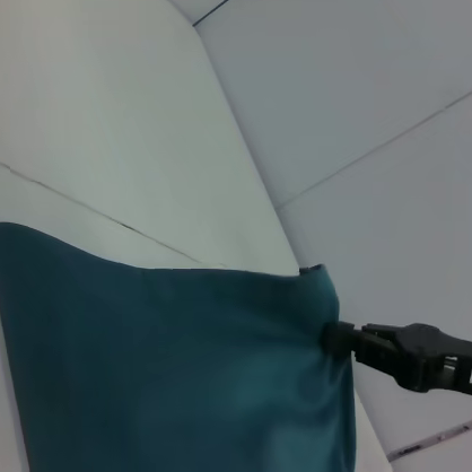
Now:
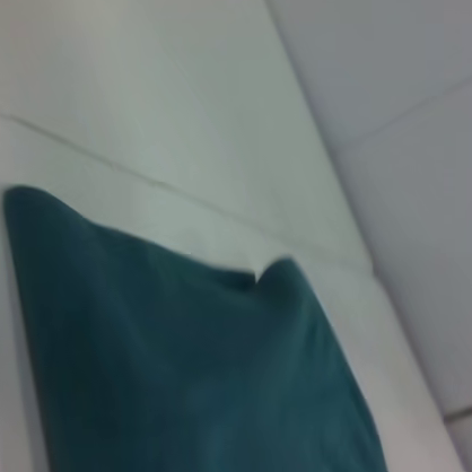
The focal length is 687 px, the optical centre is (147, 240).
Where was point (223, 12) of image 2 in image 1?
[178, 80]
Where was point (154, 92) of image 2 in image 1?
[120, 147]
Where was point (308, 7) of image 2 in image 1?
[254, 77]
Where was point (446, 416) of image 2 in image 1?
[390, 455]
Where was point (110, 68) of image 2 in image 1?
[82, 124]
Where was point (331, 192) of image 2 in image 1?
[279, 244]
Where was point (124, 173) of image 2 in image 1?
[97, 216]
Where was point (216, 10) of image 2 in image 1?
[172, 78]
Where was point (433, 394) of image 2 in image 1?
[377, 432]
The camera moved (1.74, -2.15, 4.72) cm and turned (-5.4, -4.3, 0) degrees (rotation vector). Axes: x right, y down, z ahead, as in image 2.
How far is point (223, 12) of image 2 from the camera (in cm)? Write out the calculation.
Same point in image 1: (178, 80)
Lens distortion: small
Corrected for the turn = (178, 80) rotated by (5.4, 4.3, 0) degrees = (232, 9)
Shift in x = 232 - 223 = 9 px, too small to triangulate
Estimated depth: about 86.0 cm
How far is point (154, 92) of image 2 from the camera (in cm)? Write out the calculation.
Same point in image 1: (120, 147)
Lens distortion: small
Corrected for the turn = (120, 147) rotated by (5.4, 4.3, 0) degrees = (172, 80)
Shift in x = 172 - 154 = 18 px
Pixels from centre = 172 - 147 = 25 px
Depth = (focal length * move right - pixels from centre * move ahead) / shift = (687 * 1.74 - 25 * 4.72) / 18 = (1195.38 - 118) / 18 = 1077.38 / 18 = 59.9 cm
